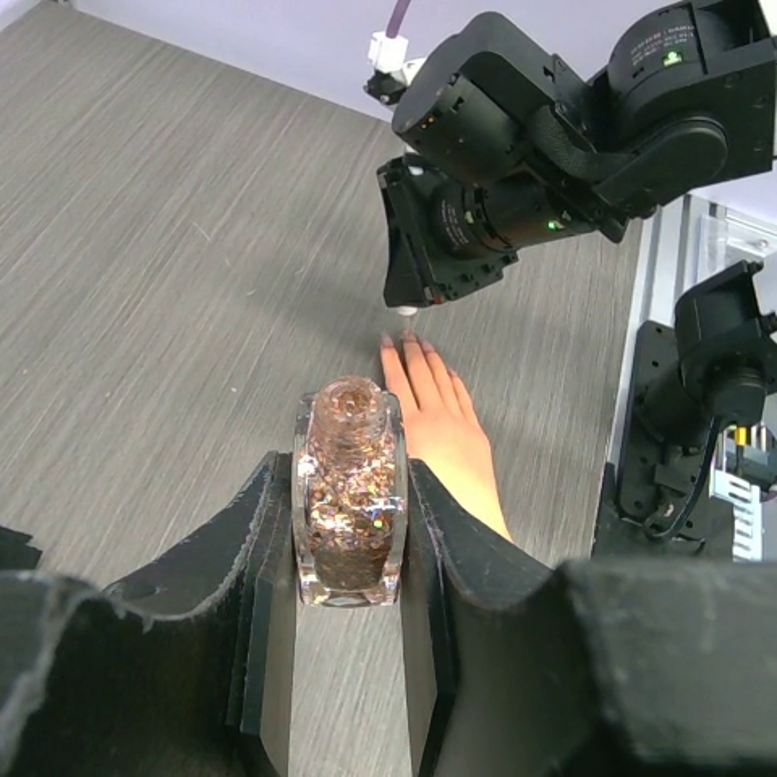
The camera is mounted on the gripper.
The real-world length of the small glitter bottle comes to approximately 0.04 m.
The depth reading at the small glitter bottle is 0.11 m.
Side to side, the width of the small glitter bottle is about 0.02 m.
